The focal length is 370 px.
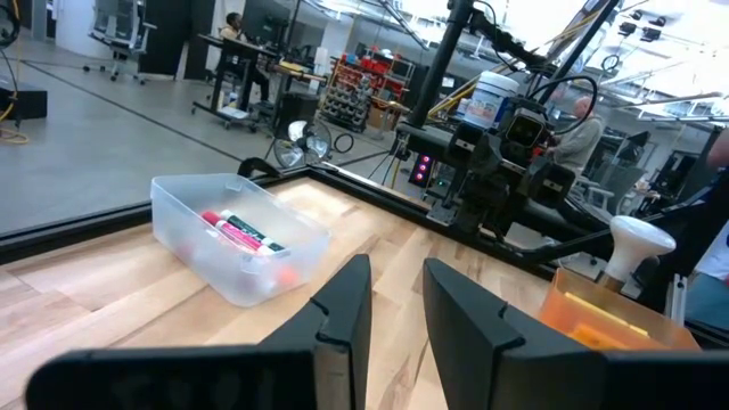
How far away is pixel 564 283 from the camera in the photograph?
1.824ft

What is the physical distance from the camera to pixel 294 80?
13.248 ft

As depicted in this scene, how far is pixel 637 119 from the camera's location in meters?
4.044

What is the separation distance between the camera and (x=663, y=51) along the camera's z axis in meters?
3.860

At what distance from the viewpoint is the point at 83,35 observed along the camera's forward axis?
4291 millimetres

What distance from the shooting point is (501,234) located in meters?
0.690

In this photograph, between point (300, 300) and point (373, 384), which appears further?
point (300, 300)

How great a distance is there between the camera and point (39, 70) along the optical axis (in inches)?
143.57

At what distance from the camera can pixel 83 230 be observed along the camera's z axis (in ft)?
1.224

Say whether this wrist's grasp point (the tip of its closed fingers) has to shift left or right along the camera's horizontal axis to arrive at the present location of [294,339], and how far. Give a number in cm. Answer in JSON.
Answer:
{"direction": "left", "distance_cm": 2.2}

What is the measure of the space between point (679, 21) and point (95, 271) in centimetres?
524.0

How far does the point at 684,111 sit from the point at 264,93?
447.6 cm

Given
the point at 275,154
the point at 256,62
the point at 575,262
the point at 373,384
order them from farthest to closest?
the point at 256,62
the point at 275,154
the point at 575,262
the point at 373,384

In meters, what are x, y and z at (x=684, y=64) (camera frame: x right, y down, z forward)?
(3.301, -1.504, 3.813)

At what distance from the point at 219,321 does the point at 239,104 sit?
13.973 feet

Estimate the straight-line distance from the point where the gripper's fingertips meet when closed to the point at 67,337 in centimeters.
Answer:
29.0

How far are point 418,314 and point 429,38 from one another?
4342 millimetres

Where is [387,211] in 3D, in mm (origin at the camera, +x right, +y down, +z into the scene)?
(36, 5, 660)

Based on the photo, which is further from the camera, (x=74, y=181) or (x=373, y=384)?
(x=74, y=181)

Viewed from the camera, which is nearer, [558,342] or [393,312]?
[558,342]

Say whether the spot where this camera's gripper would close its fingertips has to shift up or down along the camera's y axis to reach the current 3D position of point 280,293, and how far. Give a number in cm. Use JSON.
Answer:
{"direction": "down", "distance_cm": 6.8}

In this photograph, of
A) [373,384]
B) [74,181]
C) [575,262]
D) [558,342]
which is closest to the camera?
[558,342]

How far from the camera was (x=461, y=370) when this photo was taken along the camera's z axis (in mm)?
76

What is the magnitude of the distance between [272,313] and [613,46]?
500.1 centimetres

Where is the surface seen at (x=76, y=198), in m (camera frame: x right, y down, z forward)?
(-1.583, -0.053, 1.987)

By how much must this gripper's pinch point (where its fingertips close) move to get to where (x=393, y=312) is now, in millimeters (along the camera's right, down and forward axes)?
(18, 93, 289)

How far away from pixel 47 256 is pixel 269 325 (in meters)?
0.215
